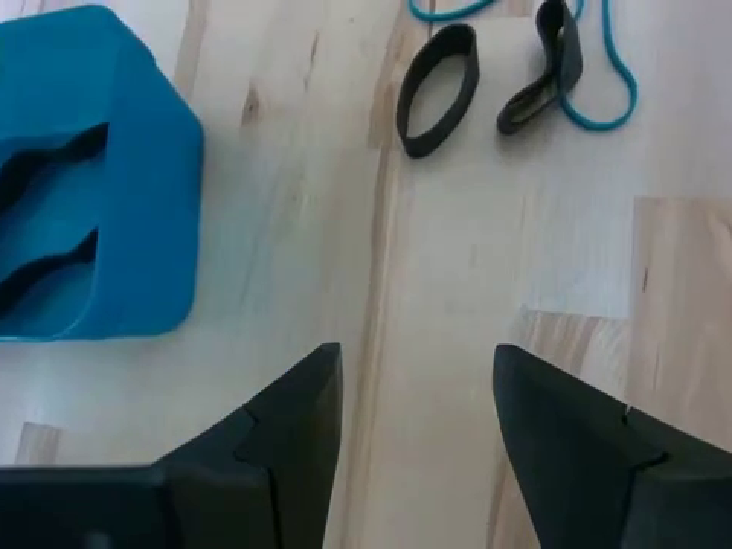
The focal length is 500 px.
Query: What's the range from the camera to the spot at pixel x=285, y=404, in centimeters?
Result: roughly 7.6 cm
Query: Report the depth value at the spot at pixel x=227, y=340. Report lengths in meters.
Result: roughly 0.219 m
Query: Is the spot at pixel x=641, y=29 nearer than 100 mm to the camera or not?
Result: no
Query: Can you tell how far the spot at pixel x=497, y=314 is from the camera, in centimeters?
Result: roughly 19.3 cm
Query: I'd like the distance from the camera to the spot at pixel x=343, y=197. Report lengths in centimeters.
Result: roughly 21.9 cm
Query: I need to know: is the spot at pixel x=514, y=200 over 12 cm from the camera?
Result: yes
